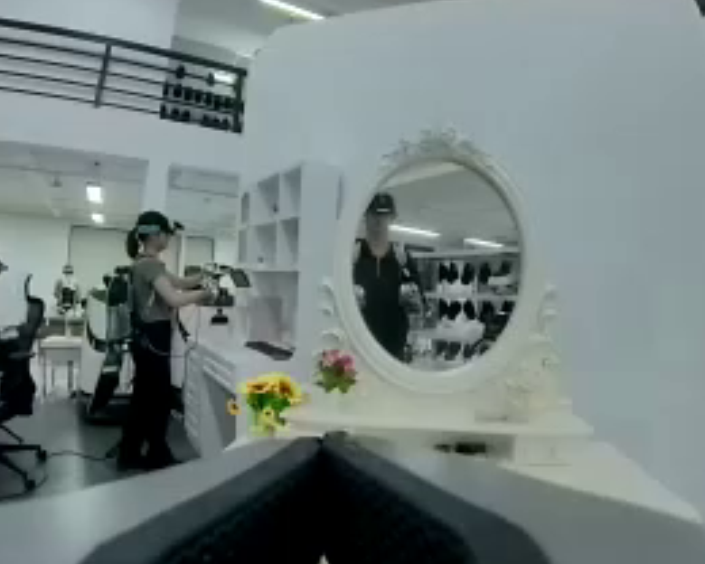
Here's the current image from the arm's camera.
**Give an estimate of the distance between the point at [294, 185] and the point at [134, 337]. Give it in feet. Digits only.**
5

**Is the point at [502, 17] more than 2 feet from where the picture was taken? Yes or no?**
Yes

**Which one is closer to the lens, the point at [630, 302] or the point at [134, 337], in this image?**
point at [630, 302]

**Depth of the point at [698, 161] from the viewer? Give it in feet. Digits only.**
3

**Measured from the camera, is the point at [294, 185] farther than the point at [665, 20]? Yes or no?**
Yes

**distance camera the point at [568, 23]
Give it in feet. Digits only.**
4

